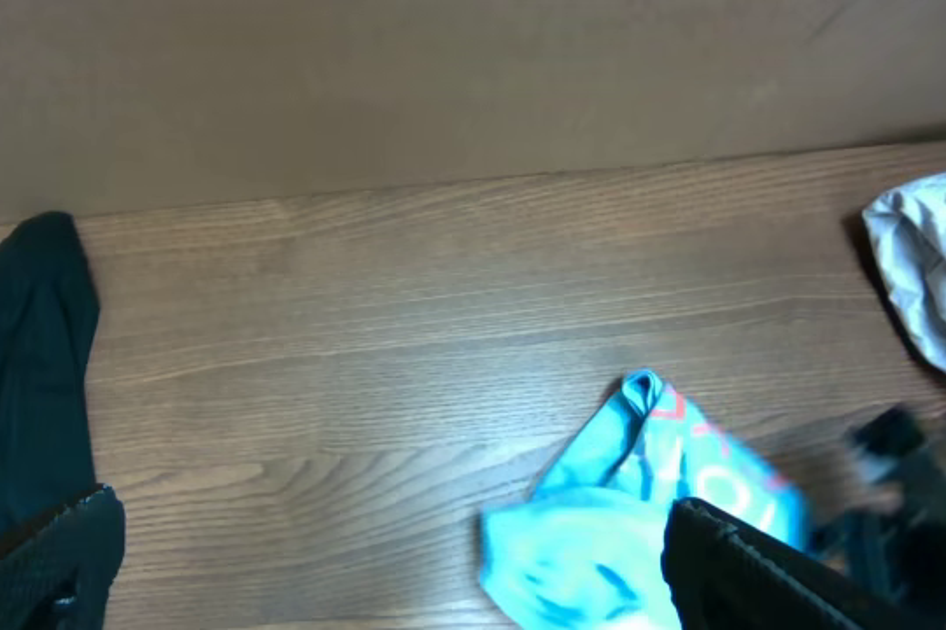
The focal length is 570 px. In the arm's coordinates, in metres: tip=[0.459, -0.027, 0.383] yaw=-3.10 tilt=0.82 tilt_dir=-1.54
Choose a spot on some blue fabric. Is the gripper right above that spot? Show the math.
Blue fabric: pixel (573, 543)
Where the gripper would land: (392, 528)
Gap right in the image ≈ 0.135 m
Gap up in the image ≈ -0.011 m
Image right, in the arm's axes = (cos(yaw), sin(yaw)) = (cos(-3.10), sin(-3.10)) = (-0.999, -0.042)
Image up, in the arm's axes = (-sin(yaw), cos(yaw)) = (0.042, -0.999)
Move = gap right · image right + gap up · image up = 0.135 · (-0.999, -0.042) + (-0.011) · (0.042, -0.999) = (-0.135, 0.005) m
Target = tip + move = (0.459, -0.027) + (-0.135, 0.005) = (0.324, -0.022) m
Length of the move = √((-0.135)² + 0.005²) = 0.135 m
Lined up (within 0.02 m)? 0.135 ≥ 0.02, so no
